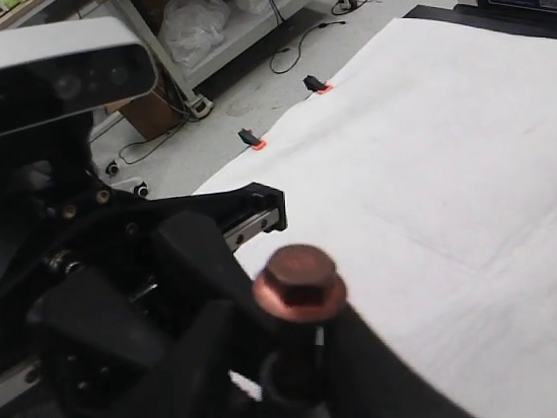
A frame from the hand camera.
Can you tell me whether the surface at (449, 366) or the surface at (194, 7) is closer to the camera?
The surface at (449, 366)
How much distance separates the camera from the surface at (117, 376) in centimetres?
13.7 cm
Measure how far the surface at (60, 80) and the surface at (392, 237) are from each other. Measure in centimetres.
35.9 cm
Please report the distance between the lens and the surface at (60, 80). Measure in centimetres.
16.5 cm
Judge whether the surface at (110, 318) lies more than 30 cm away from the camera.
No
